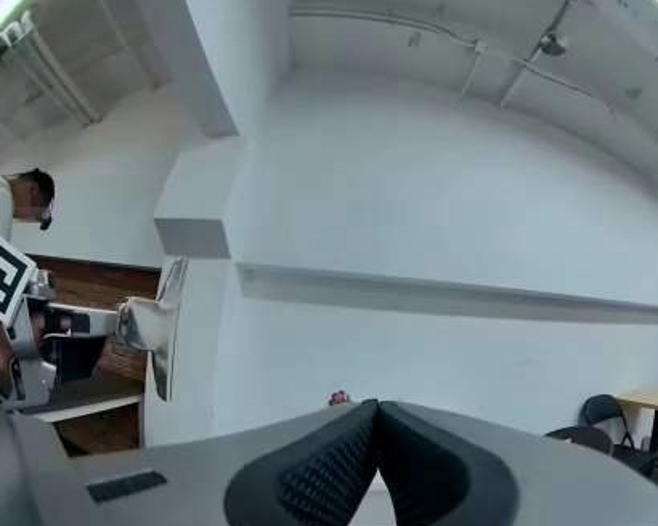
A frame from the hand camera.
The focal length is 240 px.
Question: Between pixel 448,436 and pixel 349,451, what's the distance? Measure in cm. No need to be exact.
Answer: 4 cm

Question: how far between pixel 360,61 and pixel 294,225
Measure in cm. No need to be exact.
Answer: 93 cm

Question: Where along the depth axis is pixel 360,61, counting from the camera? Measure in cm. No need to be exact.
Answer: 103 cm

Question: Find the real distance, not the image one, between pixel 504,284 and pixel 426,121. Measure in cm. No need to be exact.
Answer: 83 cm

Question: Is the gap between the camera and pixel 504,284 smaller than 130 cm? Answer yes or no.
Answer: Yes

Question: Relative to the camera, is pixel 448,436 farther off than pixel 294,225? Answer yes or no.
Answer: No

Question: Is pixel 426,121 further away from the camera than pixel 349,451? Answer yes or no.
Answer: Yes

Question: Give the depth of pixel 408,113 relative to the camera. Measure in cm. No need to be exact.
Answer: 101 cm

